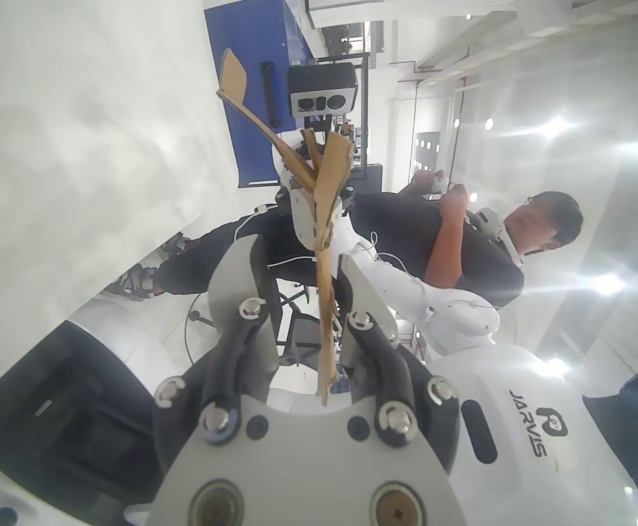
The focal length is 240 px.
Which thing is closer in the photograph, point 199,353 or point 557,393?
point 557,393

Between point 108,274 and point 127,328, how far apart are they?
18.81 inches

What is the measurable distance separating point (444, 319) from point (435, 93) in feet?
27.282

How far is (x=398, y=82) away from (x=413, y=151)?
1.871 m

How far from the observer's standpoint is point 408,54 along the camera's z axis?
19.161 ft

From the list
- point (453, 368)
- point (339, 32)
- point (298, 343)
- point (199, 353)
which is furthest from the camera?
point (339, 32)

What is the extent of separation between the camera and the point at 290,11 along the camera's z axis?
556mm

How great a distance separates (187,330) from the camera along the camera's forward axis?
4.655 ft

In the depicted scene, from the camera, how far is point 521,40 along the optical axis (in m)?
4.142

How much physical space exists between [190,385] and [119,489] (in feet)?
2.518

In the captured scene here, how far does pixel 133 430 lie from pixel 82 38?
2.697 ft

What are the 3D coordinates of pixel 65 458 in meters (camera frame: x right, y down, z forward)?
(-0.548, 0.436, 0.466)

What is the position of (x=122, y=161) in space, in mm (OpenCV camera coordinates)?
(-237, -129, 290)

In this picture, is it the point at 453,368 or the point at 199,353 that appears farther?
the point at 199,353

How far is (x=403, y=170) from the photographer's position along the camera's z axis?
280.15 inches

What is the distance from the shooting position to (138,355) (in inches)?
25.21

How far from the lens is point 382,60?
5.901m

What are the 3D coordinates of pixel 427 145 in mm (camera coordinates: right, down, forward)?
(3487, -3494, 6926)

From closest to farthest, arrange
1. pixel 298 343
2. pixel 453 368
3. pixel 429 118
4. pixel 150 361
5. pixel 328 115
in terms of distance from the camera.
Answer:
pixel 328 115 < pixel 453 368 < pixel 150 361 < pixel 298 343 < pixel 429 118

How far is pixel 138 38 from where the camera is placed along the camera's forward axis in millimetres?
300

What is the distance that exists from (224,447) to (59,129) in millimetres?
330

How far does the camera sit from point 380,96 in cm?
636.5
